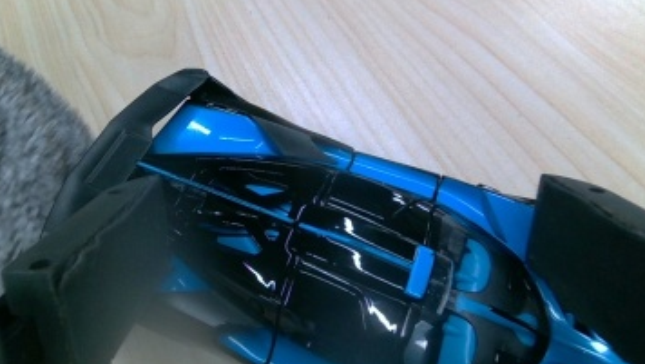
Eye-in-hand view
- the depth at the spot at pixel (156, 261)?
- 3.1 inches
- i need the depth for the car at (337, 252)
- 3.5 inches
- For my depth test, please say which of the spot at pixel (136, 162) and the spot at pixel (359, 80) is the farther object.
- the spot at pixel (359, 80)
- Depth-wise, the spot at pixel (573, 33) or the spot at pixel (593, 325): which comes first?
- the spot at pixel (593, 325)
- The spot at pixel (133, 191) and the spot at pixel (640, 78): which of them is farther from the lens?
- the spot at pixel (640, 78)
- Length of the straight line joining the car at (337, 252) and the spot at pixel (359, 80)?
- 3.4 inches
